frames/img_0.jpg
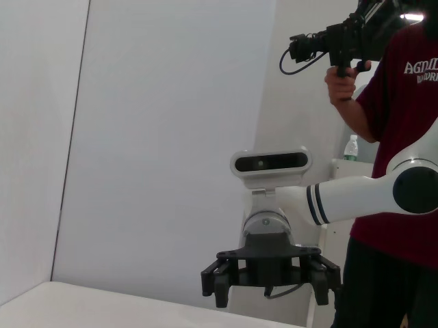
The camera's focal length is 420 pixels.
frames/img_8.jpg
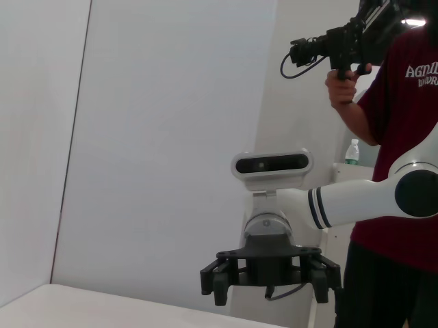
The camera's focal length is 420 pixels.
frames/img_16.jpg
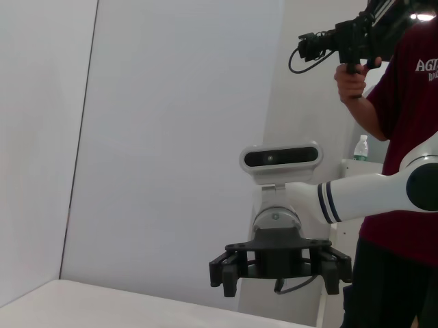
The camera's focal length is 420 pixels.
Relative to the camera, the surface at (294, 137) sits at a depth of 204.0 cm.
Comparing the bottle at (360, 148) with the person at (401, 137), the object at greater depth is the bottle.
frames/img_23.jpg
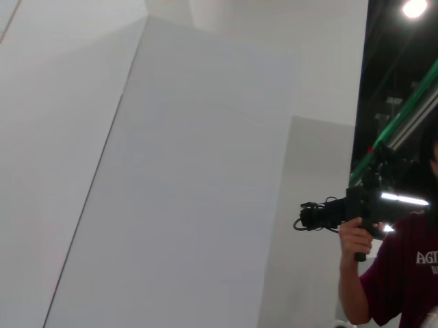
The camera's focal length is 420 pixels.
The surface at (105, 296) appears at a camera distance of 82.9 cm.
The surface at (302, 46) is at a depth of 225.3 cm.
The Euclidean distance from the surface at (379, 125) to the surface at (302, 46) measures 335.8 cm.
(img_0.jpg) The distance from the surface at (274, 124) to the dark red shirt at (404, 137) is 102.6 cm.
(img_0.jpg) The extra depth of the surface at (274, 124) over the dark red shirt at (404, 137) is 100.3 cm.
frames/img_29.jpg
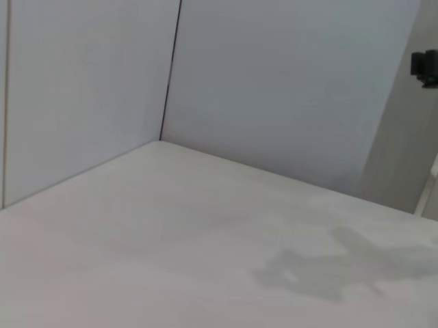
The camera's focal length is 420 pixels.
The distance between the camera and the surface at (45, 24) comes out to 43.5 cm.
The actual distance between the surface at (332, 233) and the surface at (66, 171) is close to 36.5 cm.
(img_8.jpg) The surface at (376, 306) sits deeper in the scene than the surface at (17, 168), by 34.7 cm.
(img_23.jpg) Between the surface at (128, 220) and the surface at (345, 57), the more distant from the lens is the surface at (345, 57).
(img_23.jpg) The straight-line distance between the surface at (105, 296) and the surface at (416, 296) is 73.7 cm.
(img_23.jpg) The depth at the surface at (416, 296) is 102.6 cm.
